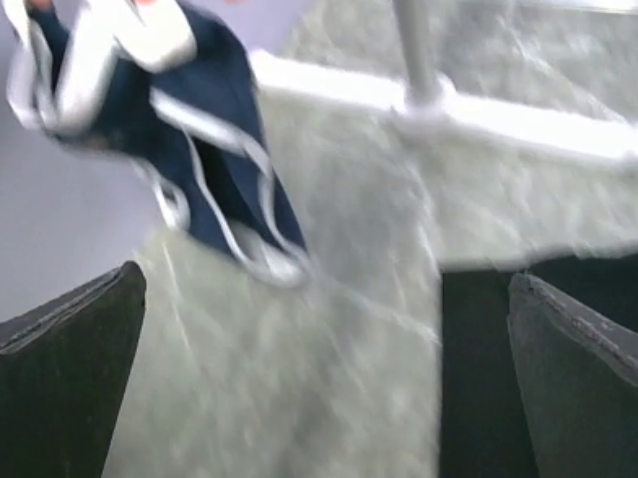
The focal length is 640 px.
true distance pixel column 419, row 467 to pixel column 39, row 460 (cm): 31.4
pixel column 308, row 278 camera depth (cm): 48.2
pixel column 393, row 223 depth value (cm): 49.7
